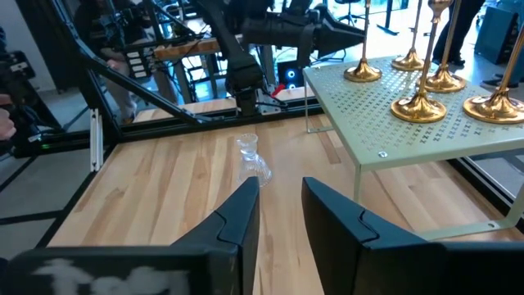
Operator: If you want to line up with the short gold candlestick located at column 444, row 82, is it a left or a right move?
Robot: Right.
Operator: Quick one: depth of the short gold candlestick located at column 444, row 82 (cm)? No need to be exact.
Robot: 40 cm.
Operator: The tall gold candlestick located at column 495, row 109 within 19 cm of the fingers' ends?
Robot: Nope.
